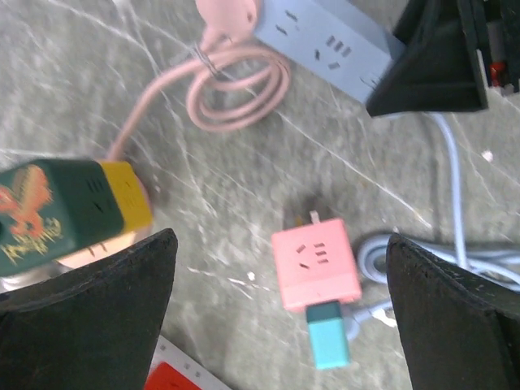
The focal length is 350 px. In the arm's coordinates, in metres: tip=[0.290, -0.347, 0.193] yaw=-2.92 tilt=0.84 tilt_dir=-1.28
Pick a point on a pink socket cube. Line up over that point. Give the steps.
Pink socket cube: pixel (312, 248)
Going straight down, the gripper lands at: (303, 206)
Offset right in the picture: about 0.011 m
Offset up in the picture: about -0.028 m
Picture right, in the arm's axes = (cos(yaw), sin(yaw)) = (cos(-2.92), sin(-2.92)) = (-0.976, -0.220)
Picture up, in the arm's axes = (-sin(yaw), cos(yaw)) = (0.220, -0.976)
Move = offset right * picture right + offset up * picture up = 0.011 * (-0.976, -0.220) + (-0.028) * (0.220, -0.976) = (-0.017, 0.025) m
Target = tip + move = (0.290, -0.347) + (-0.017, 0.025) = (0.273, -0.322) m
Length of the move = sqrt((-0.017)^2 + 0.025^2) = 0.030 m
Lined up before moving (within 0.02 m)? 0.030 >= 0.02, so no
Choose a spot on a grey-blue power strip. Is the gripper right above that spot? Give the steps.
Grey-blue power strip: pixel (326, 36)
Going straight down, the gripper lands at: (303, 206)
Offset right in the picture: about 0.018 m
Offset up in the picture: about 0.114 m
Picture right, in the arm's axes = (cos(yaw), sin(yaw)) = (cos(-2.92), sin(-2.92)) = (-0.976, -0.220)
Picture up, in the arm's axes = (-sin(yaw), cos(yaw)) = (0.220, -0.976)
Move = offset right * picture right + offset up * picture up = 0.018 * (-0.976, -0.220) + 0.114 * (0.220, -0.976) = (0.008, -0.115) m
Target = tip + move = (0.290, -0.347) + (0.008, -0.115) = (0.298, -0.462) m
Length of the move = sqrt(0.008^2 + (-0.115)^2) = 0.115 m
Lined up (within 0.02 m)? 0.115 >= 0.02, so no
